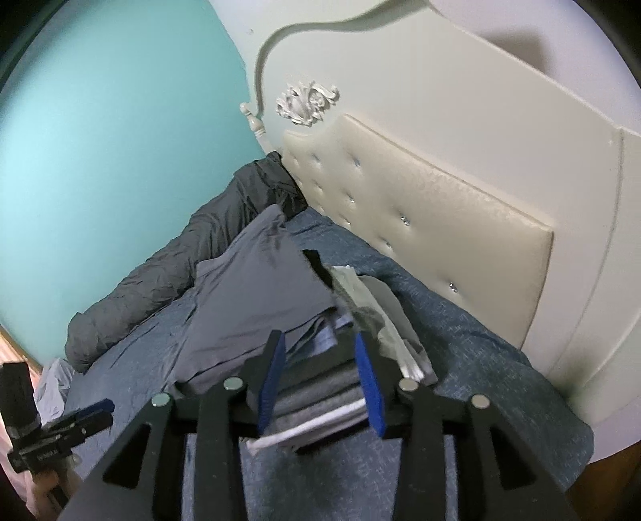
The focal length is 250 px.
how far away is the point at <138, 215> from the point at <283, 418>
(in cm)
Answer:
They're about 123 cm apart.
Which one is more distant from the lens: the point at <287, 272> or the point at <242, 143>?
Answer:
I think the point at <242, 143>.
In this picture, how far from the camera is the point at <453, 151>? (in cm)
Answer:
It's 21 cm away.
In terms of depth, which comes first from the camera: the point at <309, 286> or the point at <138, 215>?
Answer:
Should be the point at <309, 286>.
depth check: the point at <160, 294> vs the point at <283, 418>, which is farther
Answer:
the point at <160, 294>
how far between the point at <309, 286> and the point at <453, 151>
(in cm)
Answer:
~21 cm
